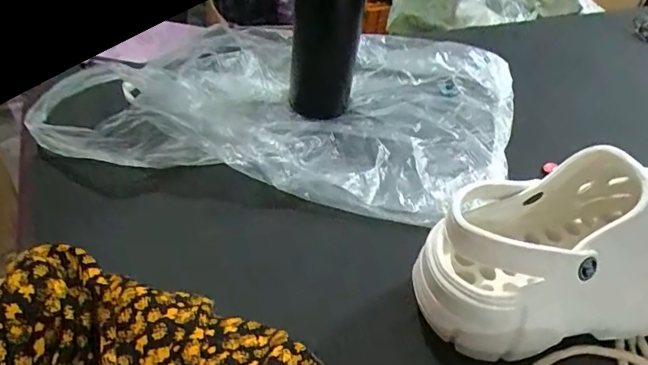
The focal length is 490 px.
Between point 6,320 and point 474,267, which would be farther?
point 474,267

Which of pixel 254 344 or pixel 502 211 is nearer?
pixel 254 344

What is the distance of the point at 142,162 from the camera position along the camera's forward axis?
1.423 ft

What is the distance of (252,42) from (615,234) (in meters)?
0.397

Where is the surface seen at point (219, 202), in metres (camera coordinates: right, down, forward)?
(-0.091, 0.017, 0.423)

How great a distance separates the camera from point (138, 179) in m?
0.433

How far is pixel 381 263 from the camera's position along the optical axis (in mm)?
457

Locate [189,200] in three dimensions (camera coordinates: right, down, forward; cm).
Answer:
(-11.8, 1.6, 42.9)

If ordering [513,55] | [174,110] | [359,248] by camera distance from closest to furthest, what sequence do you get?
1. [174,110]
2. [359,248]
3. [513,55]

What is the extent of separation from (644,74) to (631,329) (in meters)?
0.442

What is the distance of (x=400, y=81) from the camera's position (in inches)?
21.02

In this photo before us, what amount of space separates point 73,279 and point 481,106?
423 mm

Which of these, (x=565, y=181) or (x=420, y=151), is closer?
(x=565, y=181)

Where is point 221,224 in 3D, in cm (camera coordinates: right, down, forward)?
(-9.1, 3.7, 43.0)

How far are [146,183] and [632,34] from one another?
2.289 ft

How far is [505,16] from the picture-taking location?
0.929 metres

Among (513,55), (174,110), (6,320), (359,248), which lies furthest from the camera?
(513,55)

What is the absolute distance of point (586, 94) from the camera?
1.940ft

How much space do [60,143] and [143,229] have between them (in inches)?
4.03

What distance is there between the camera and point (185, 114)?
40.5 cm

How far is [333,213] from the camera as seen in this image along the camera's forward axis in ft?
1.376

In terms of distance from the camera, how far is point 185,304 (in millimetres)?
255

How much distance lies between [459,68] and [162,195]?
35.5cm
